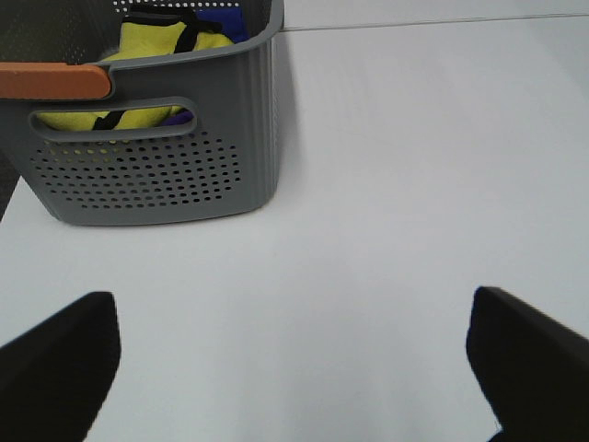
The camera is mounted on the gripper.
Is the orange-brown bar further left than the gripper is?
yep
wrist view, fingers at the orange-brown bar, up or down? Use a full sentence.
In the camera picture, the jaws need to travel toward the orange-brown bar by going up.
How far does the camera sit from the orange-brown bar? Use a full sentence.
The distance between the lens and the orange-brown bar is 11.3 inches.
